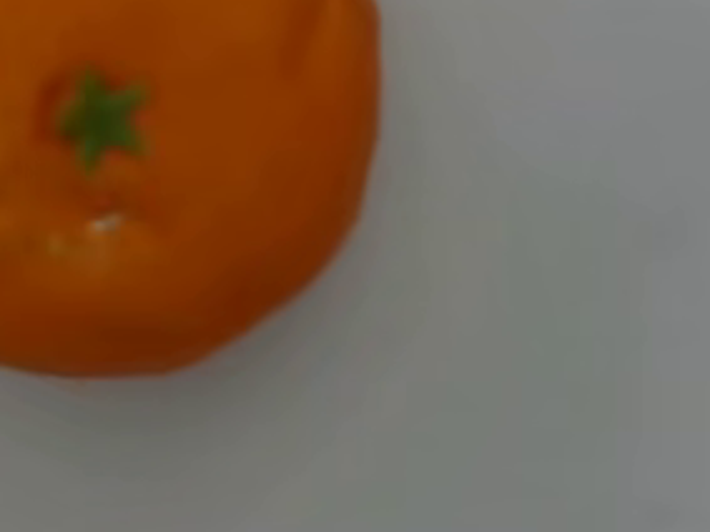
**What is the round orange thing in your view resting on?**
A plain grey surface

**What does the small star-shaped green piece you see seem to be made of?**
Plant material

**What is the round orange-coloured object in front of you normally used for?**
It is normally eaten as food.

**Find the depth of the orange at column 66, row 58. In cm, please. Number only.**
15

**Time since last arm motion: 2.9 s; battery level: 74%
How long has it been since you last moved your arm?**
2.9 s

